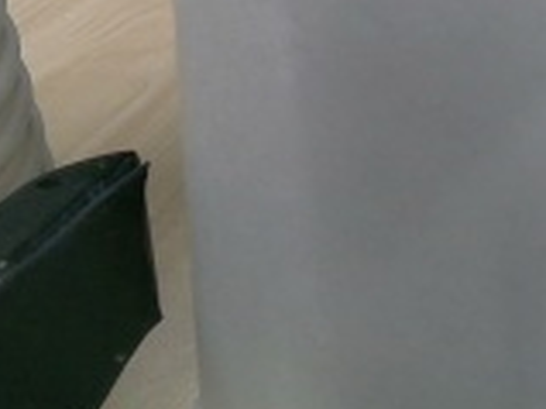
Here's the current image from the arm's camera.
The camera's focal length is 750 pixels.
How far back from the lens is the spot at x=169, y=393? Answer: That's 18.2 cm.
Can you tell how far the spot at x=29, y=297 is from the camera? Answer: Looks like 7.5 cm.
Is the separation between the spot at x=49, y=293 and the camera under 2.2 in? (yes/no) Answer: no
